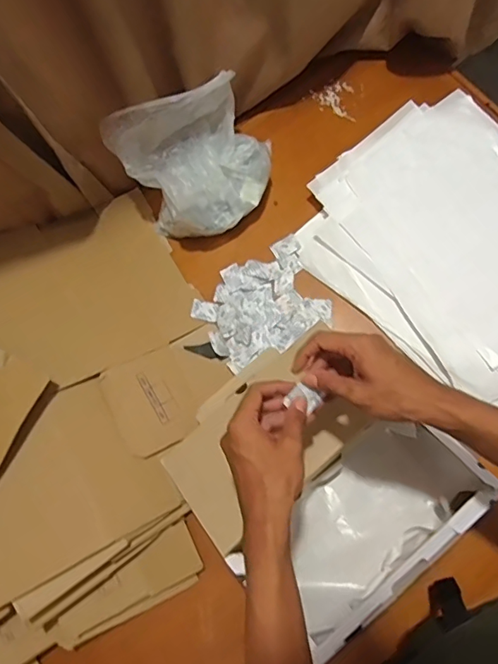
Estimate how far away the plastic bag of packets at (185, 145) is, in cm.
69.2
